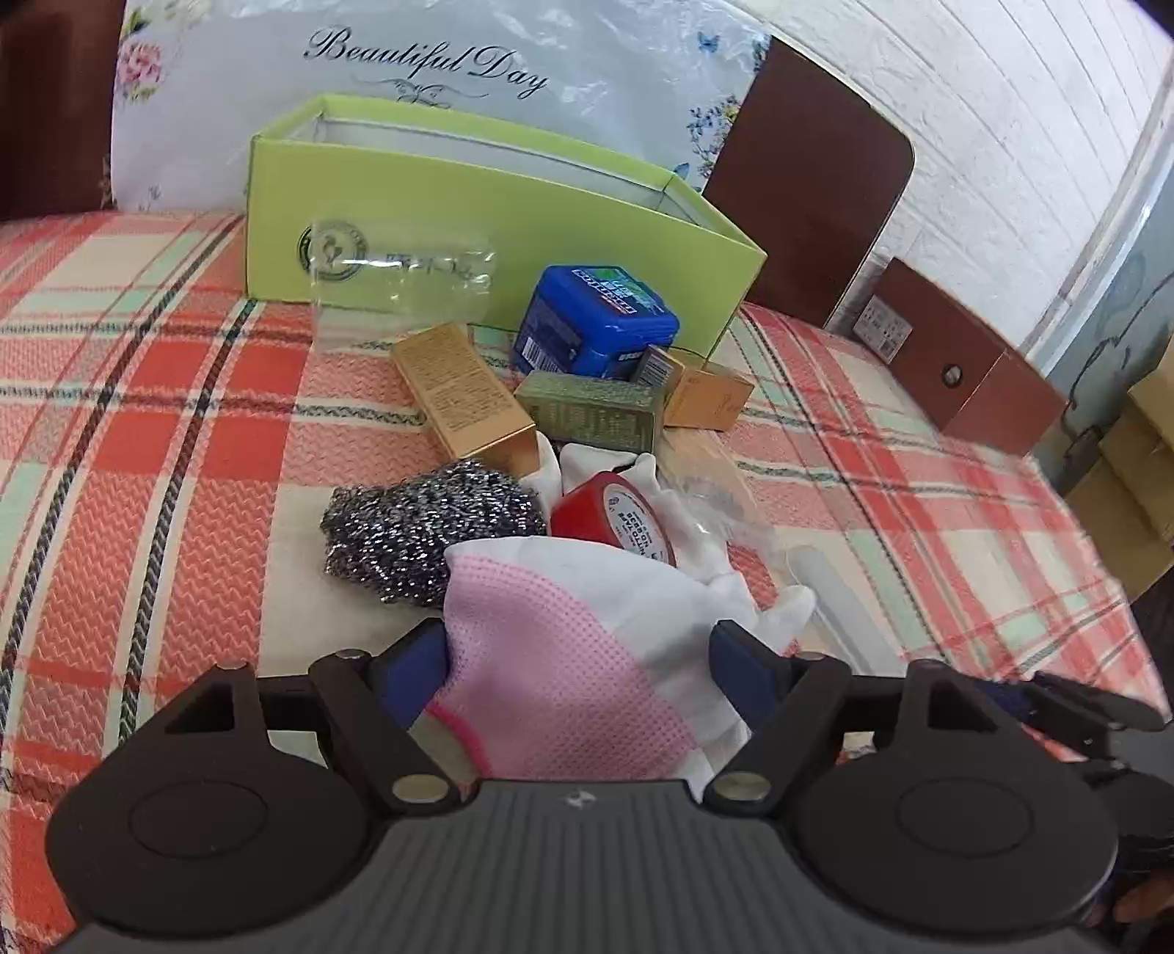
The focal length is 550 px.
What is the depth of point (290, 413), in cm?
19.9
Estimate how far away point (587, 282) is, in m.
0.24
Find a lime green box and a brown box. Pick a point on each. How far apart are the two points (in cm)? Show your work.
Lime green box: pixel (544, 197), depth ≈ 23.0 cm
Brown box: pixel (475, 415), depth ≈ 18.8 cm
Gap across the image ≈ 11.5 cm
Depth gap = 23.0 - 18.8 = 4.2 cm
Straight-line distance = sqrt(gap across the image^2 + depth gap^2) = sqrt(11.5^2 + 4.2^2) = 12.2 cm
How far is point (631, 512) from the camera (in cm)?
18.2
